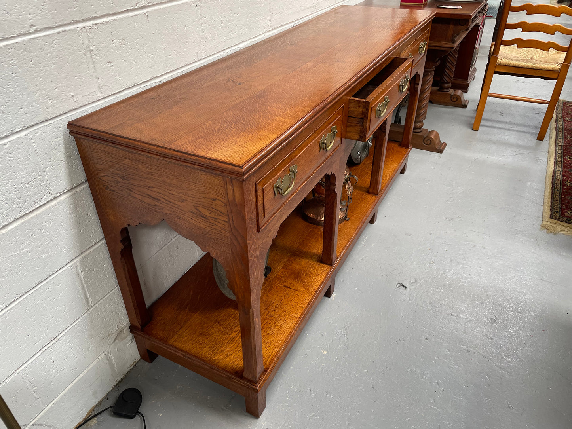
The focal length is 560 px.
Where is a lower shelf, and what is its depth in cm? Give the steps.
Position in the image: (282, 292)
Edges: (173, 358), (408, 152)
Apparent span = √((408 − 173)² + (358 − 152)²) = 313 px
Actual span ≈ 116.7 cm
Distance from the camera = focal length × actual span / apparent span = 560 × 116.7 / 313 = 208.8 cm
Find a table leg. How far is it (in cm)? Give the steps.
Position in the image: (331, 213)
Edges: (327, 264), (345, 157)
Apparent span = √((345 − 327)² + (264 − 157)²) = 109 px
Actual span ≈ 41.5 cm
Distance from the camera = focal length × actual span / apparent span = 560 × 41.5 / 109 = 213.2 cm
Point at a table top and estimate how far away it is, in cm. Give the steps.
Position in the image: (254, 88)
Edges: (76, 131), (431, 17)
Apparent span = √((431 − 76)² + (131 − 17)²) = 373 px
Actual span ≈ 118.6 cm
Distance from the camera = focal length × actual span / apparent span = 560 × 118.6 / 373 = 178.1 cm
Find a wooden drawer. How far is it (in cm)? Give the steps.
Position in the image: (297, 167)
Edges: (258, 227), (343, 109)
Apparent span = √((343 − 258)² + (227 − 109)²) = 145 px
Actual span ≈ 43.1 cm
Distance from the camera = focal length × actual span / apparent span = 560 × 43.1 / 145 = 166.5 cm
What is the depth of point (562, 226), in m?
2.791
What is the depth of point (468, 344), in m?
2.146
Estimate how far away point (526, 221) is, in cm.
284.6
